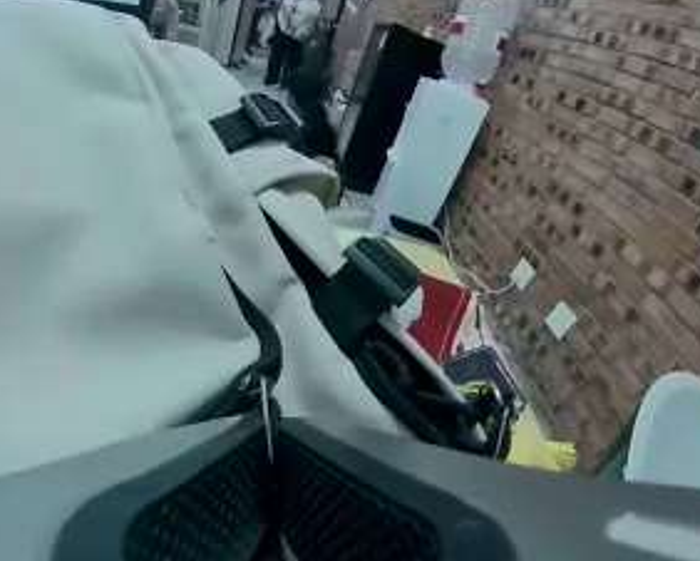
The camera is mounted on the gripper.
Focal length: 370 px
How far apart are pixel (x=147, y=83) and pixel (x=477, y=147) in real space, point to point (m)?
approximately 1.82 meters

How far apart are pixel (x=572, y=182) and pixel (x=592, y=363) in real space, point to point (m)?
approximately 0.59 meters

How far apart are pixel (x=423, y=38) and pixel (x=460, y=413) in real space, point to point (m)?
approximately 2.23 meters

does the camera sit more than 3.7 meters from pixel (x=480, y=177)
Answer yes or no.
no

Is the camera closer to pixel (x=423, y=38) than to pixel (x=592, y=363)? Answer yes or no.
no

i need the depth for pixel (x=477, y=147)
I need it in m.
approximately 1.74 meters

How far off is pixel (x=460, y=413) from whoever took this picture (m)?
approximately 0.15 meters

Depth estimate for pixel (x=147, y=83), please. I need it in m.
approximately 0.16 meters

